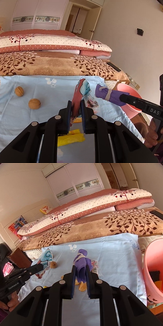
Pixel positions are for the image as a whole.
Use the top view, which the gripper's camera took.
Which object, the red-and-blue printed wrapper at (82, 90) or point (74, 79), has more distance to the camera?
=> The more distant is point (74, 79).
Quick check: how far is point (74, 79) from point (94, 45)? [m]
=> 0.431 m
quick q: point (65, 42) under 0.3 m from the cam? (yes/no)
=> No.
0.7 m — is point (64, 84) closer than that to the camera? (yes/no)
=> Yes.
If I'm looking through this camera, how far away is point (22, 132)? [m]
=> The camera is 0.044 m from point (22, 132).
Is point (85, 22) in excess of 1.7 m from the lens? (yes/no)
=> Yes.
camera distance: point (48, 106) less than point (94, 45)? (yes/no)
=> Yes.
